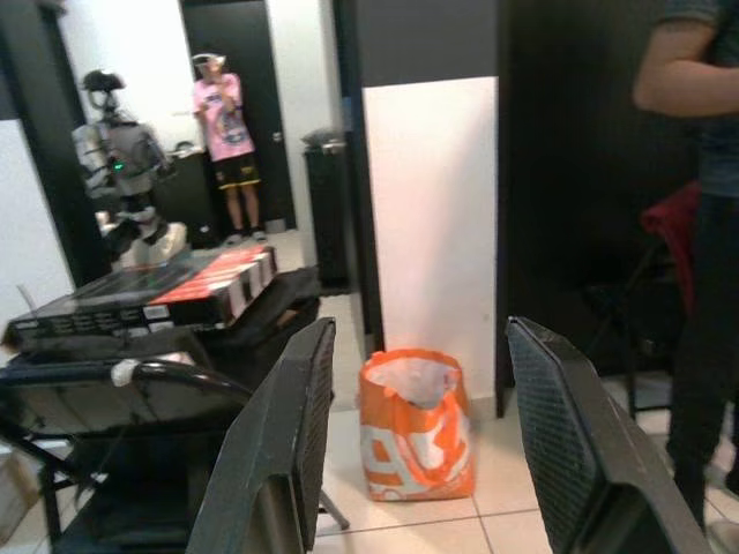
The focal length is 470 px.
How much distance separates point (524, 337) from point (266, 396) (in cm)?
5.0

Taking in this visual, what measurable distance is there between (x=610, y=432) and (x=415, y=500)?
1.204 meters

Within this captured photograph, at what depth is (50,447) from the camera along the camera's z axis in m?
0.721

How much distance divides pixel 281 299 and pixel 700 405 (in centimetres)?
88.1

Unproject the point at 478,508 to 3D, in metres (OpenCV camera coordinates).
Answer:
(0.260, 0.561, 1.097)

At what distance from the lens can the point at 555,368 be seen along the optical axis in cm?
7.9

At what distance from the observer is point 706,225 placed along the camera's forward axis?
2.934 feet

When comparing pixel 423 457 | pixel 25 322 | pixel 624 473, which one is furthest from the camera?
pixel 423 457

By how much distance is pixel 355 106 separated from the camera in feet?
3.606

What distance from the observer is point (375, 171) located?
1.148 m

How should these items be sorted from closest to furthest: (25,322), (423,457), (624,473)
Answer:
(624,473) → (25,322) → (423,457)

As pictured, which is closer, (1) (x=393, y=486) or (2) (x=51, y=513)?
(2) (x=51, y=513)

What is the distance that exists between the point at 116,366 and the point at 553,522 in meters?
0.584

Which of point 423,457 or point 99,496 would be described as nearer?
point 99,496

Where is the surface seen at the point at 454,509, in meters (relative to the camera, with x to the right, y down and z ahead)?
(0.203, 0.564, 1.097)

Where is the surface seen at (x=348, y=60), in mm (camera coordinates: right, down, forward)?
(-45, -475, 1076)

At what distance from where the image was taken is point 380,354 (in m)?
1.222

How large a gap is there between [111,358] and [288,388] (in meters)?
0.626

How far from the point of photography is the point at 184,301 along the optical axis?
680 mm

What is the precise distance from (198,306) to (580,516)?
2.213 ft

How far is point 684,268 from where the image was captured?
98.3 cm

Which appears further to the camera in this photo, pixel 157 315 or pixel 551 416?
pixel 157 315

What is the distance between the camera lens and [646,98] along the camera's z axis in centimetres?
81.8
